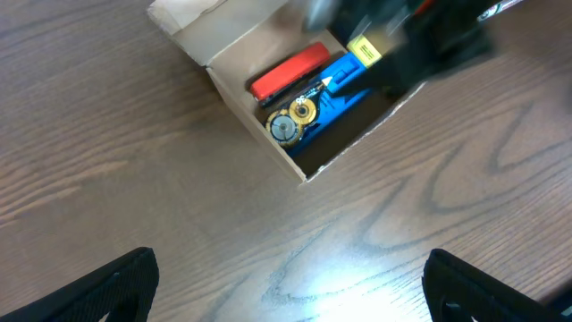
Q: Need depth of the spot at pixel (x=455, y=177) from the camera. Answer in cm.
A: About 35.2 cm.
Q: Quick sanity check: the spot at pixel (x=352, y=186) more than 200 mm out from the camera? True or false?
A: true
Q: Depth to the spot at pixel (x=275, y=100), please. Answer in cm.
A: Roughly 34.9 cm.
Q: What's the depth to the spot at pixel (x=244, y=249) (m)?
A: It's roughly 0.332 m from the lens.
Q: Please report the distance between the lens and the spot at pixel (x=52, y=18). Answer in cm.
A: 36.6 cm or so.
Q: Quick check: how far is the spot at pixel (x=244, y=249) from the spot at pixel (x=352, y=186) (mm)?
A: Straight line: 146 mm.
